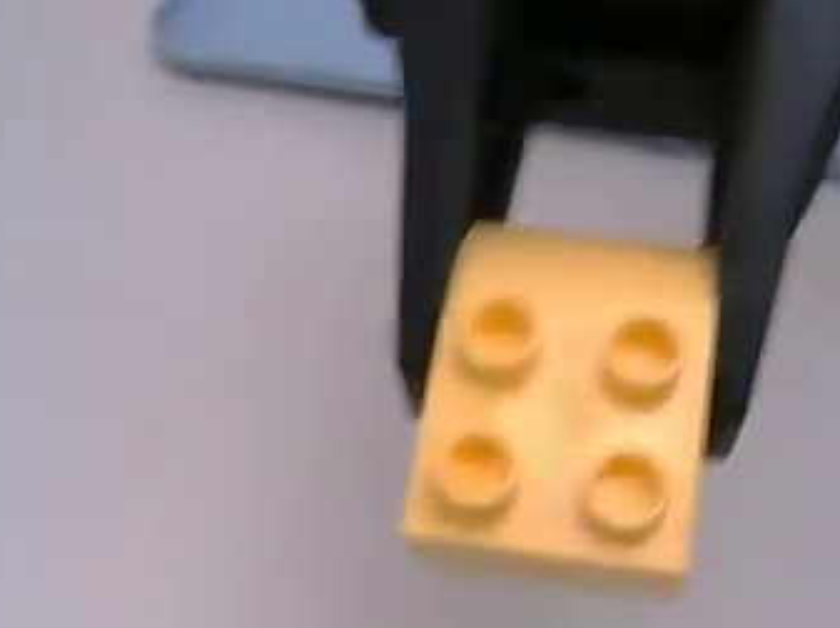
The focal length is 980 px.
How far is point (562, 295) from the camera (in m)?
0.114
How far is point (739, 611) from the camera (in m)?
0.313
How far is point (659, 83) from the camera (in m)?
0.164
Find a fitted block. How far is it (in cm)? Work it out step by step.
Position in the image: (559, 457)
Endpoints: (430, 383), (706, 421)
Apparent size = √((706 - 430)² + (421 - 383)²) = 279 px
Physical size ≈ 3.1 cm
Depth = focal length × physical size / apparent size = 980 × 3.1 / 279 = 10.9 cm
